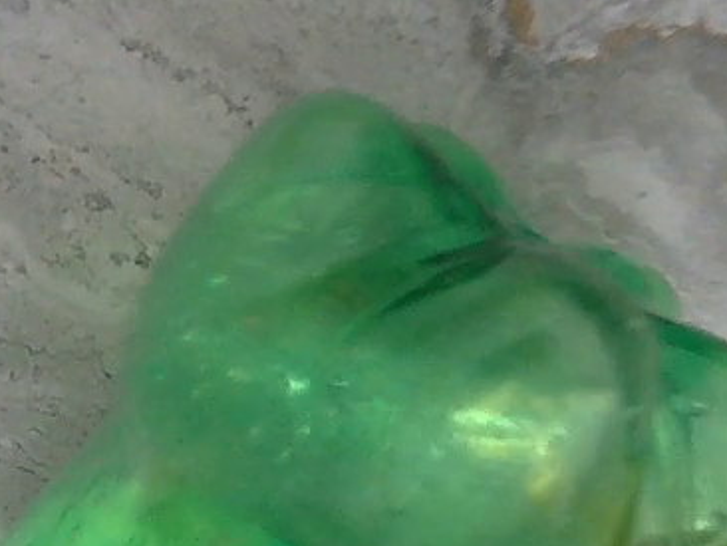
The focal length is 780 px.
<question>What's the camera depth reading for pixel [142, 276] (cm)? A rough figure will do.</question>
<answer>11 centimetres</answer>
<question>Out of pixel [173, 8] and the green bottle seen at [420, 461], which one is the farther away?</question>
<answer>Pixel [173, 8]</answer>
<question>Range to pixel [670, 74] (cm)? A rough figure will do.</question>
<answer>10 centimetres</answer>
